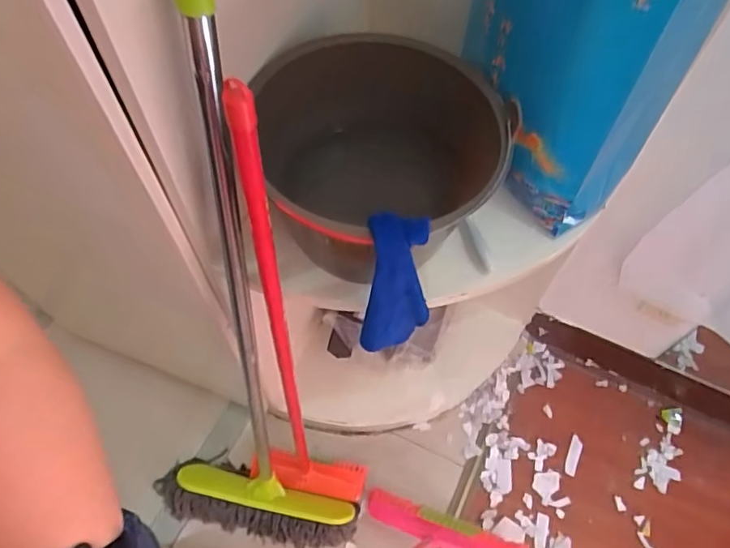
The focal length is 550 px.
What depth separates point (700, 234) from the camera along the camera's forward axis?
86.4 centimetres

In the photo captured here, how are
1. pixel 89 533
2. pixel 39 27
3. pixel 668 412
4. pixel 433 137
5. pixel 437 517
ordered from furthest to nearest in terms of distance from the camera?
pixel 668 412
pixel 437 517
pixel 433 137
pixel 39 27
pixel 89 533

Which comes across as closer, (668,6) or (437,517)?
(668,6)

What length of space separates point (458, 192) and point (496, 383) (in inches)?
30.37

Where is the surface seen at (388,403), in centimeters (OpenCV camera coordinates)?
(5.5, 29.3, 125.6)

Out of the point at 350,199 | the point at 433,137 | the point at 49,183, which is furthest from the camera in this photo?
the point at 350,199

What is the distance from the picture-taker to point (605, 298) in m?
1.13

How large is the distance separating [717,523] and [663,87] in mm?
1070

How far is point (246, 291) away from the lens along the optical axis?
0.69 m

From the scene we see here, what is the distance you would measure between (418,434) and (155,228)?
0.94 metres

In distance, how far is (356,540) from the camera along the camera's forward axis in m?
1.20

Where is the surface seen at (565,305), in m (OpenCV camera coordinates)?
(0.454, 0.070, 1.228)

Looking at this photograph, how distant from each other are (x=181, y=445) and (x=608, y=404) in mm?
1017

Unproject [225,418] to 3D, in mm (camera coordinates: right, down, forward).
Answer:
(-318, 332, 1293)

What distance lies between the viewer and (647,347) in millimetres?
1212

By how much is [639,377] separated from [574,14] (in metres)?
1.07

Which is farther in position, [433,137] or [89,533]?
[433,137]

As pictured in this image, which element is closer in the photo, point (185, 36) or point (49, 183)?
point (185, 36)

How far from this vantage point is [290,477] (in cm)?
119.8

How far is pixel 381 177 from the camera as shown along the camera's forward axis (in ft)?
2.48

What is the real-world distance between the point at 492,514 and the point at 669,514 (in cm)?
39.6

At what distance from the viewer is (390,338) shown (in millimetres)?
627

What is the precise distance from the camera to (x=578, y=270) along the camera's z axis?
109.1cm
